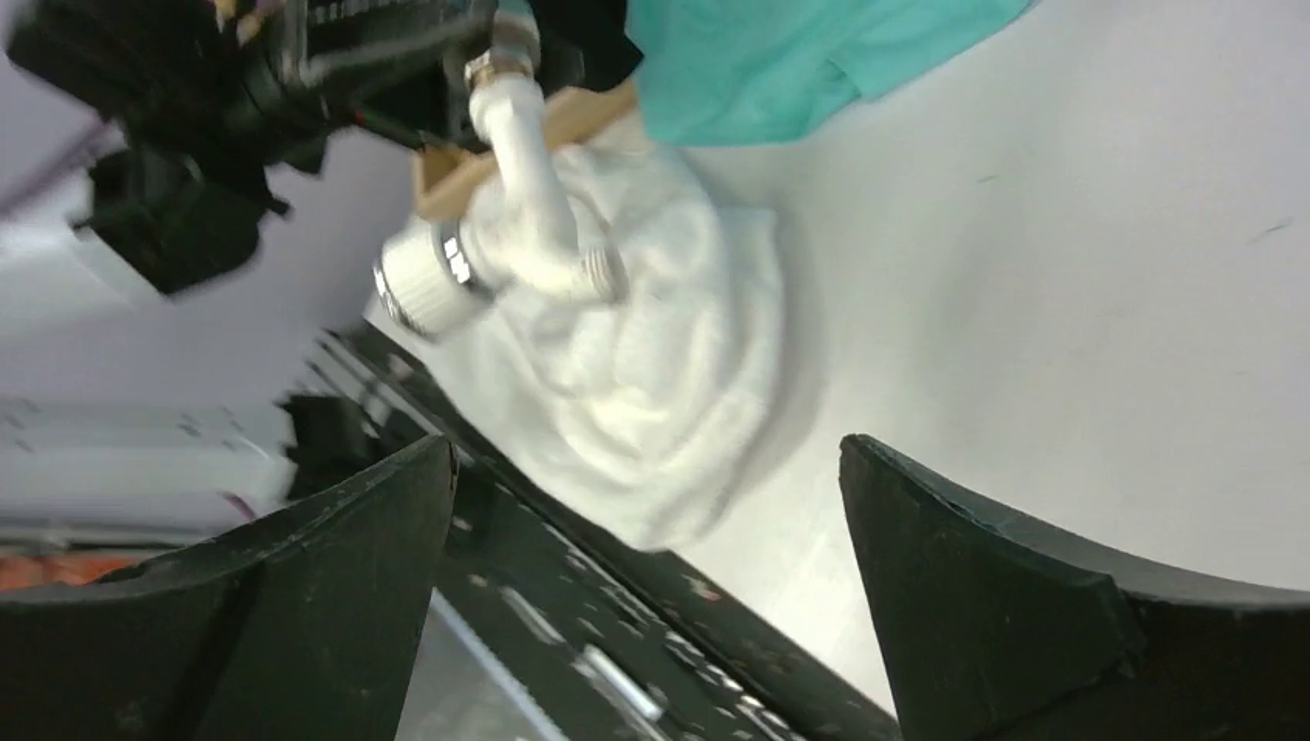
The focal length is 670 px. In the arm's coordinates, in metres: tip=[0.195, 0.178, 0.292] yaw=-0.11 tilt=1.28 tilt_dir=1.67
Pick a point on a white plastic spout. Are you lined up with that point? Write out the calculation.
White plastic spout: at (526, 250)
Going straight down, the gripper lands at: (935, 540)
Error right in the image ≈ -0.056 m
Error up in the image ≈ 0.073 m
Image right, in the arm's axes = (cos(yaw), sin(yaw)) = (cos(-0.11), sin(-0.11)) = (0.994, -0.110)
Image up, in the arm's axes = (-sin(yaw), cos(yaw)) = (0.110, 0.994)
Move = error right · image right + error up · image up = -0.056 · (0.994, -0.110) + 0.073 · (0.110, 0.994) = (-0.048, 0.079) m
New position = tip + move = (0.195, 0.178) + (-0.048, 0.079) = (0.147, 0.257) m
Length of the move = √((-0.048)² + 0.079²) = 0.092 m
Lined up (within 0.02 m)? 0.092 ≥ 0.02, so no
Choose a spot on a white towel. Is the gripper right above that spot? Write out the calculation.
White towel: at (648, 371)
Going straight down, the gripper lands at: (935, 540)
Error right in the image ≈ -0.142 m
Error up in the image ≈ 0.105 m
Image right, in the arm's axes = (cos(yaw), sin(yaw)) = (cos(-0.11), sin(-0.11)) = (0.994, -0.110)
Image up, in the arm's axes = (-sin(yaw), cos(yaw)) = (0.110, 0.994)
Move = error right · image right + error up · image up = -0.142 · (0.994, -0.110) + 0.105 · (0.110, 0.994) = (-0.130, 0.120) m
New position = tip + move = (0.195, 0.178) + (-0.130, 0.120) = (0.065, 0.298) m
Length of the move = √((-0.130)² + 0.120²) = 0.177 m
Lined up (within 0.02 m)? 0.177 ≥ 0.02, so no
